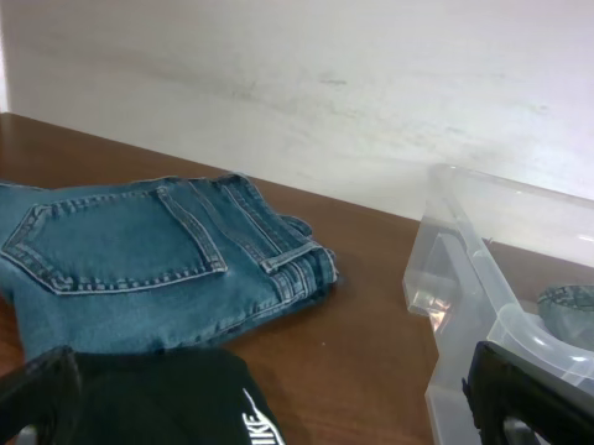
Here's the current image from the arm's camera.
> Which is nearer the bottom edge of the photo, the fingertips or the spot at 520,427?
the spot at 520,427
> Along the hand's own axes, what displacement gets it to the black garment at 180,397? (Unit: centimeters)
left: 6.0 cm, down: 13.1 cm, forward: 10.2 cm
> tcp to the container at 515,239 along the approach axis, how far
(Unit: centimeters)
30.6 cm
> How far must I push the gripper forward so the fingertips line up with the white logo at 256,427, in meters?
0.089 m
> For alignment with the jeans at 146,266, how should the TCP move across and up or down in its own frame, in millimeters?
left: 102 mm, down: 94 mm
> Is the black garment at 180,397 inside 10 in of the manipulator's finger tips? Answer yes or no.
yes
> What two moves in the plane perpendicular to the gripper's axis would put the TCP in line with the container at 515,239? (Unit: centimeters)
right: 25.2 cm, down: 13.0 cm
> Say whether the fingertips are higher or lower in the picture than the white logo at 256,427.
higher
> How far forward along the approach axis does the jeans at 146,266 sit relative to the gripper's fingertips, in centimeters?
19.4 cm
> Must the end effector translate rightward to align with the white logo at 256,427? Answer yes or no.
no
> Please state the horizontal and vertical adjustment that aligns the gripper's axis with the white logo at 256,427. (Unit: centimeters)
left: 1.3 cm, down: 14.0 cm
